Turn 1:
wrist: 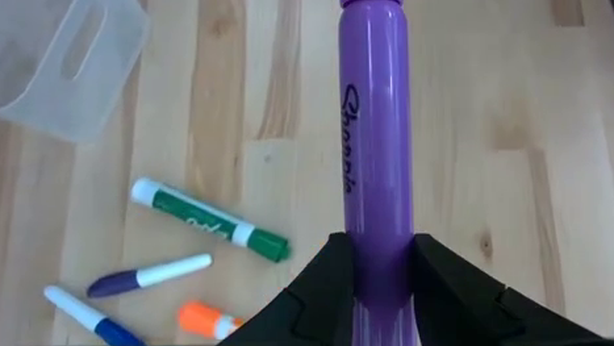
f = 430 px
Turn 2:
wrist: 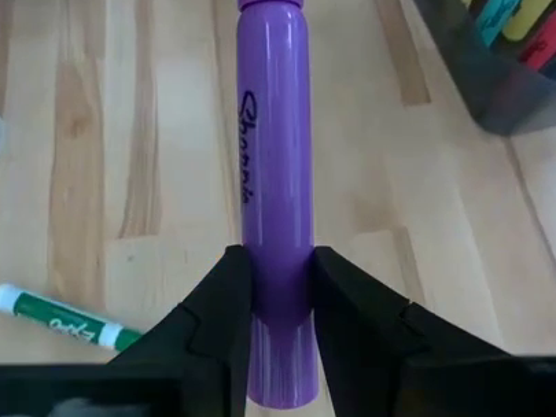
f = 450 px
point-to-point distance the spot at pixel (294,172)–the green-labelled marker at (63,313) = 0.254 m.
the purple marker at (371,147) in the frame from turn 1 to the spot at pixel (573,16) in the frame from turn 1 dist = 0.308 m.
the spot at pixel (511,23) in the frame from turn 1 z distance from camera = 0.318 m.
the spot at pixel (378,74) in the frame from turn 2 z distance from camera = 0.370 m.
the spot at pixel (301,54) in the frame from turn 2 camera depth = 0.098 m.
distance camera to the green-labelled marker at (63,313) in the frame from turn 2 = 0.291 m.
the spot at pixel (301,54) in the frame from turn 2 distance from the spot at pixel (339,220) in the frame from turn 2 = 0.237 m.
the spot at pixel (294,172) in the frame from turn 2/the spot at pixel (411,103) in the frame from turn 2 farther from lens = The spot at pixel (411,103) in the frame from turn 2.
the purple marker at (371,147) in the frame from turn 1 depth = 0.097 m.
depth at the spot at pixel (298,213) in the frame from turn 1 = 0.307 m.
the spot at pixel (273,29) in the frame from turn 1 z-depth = 0.350 m.
